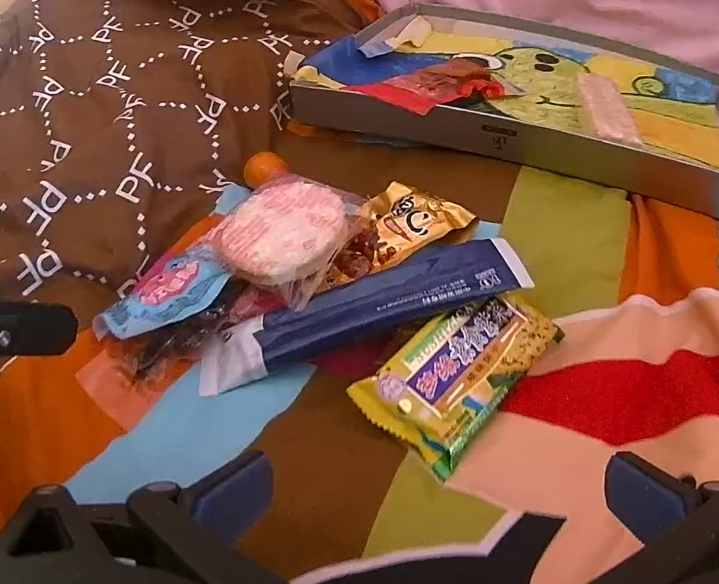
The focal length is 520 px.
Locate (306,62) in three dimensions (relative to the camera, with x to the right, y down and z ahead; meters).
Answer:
(-0.048, -0.187, 0.395)

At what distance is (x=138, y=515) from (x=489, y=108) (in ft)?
1.265

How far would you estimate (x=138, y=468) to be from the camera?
20.3 cm

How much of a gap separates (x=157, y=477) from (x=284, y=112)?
1.035 ft

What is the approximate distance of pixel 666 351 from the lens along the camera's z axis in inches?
9.25

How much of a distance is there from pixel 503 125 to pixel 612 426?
0.200 m

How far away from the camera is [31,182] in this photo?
0.305 m

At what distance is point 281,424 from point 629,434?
6.35 inches

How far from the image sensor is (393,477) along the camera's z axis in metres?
0.199

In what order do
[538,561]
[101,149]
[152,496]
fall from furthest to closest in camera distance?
[101,149], [538,561], [152,496]

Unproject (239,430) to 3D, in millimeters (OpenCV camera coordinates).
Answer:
(-55, 61, 224)

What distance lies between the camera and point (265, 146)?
396 mm

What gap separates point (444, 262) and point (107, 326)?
181mm

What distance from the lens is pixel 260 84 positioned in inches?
15.65

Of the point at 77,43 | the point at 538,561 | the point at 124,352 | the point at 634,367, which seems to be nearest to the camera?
the point at 538,561

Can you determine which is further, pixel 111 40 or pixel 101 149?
pixel 111 40

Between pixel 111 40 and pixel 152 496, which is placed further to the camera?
pixel 111 40

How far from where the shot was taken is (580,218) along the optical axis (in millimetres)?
296

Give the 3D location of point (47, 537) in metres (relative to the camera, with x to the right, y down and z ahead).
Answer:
(-0.058, 0.041, 0.073)

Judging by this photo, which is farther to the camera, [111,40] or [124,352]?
[111,40]

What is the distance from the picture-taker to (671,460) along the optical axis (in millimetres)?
179

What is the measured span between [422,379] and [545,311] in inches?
3.60

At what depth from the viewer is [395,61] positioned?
469mm
